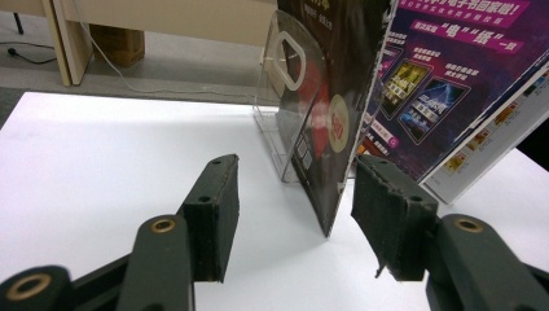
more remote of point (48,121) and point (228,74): Point (228,74).
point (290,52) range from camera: 30.2 cm.
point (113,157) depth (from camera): 29.6 cm.
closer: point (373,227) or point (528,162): Point (373,227).
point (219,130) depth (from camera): 37.2 cm.
